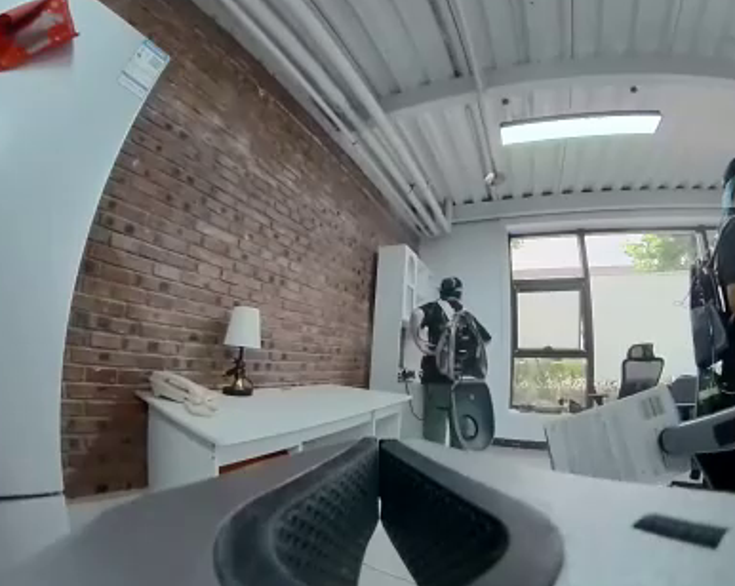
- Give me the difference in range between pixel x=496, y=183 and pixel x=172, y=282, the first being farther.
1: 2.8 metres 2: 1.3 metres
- 2
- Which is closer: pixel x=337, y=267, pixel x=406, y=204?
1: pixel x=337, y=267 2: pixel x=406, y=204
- 1
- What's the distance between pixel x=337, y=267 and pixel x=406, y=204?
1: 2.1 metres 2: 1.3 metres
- 2
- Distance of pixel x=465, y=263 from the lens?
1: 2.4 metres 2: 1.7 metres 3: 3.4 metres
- 3
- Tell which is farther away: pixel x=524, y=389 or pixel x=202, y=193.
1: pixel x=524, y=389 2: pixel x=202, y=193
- 1
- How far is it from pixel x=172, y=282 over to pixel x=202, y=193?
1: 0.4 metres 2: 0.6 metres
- 1
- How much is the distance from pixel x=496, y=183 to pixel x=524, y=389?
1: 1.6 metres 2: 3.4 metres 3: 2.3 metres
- 3
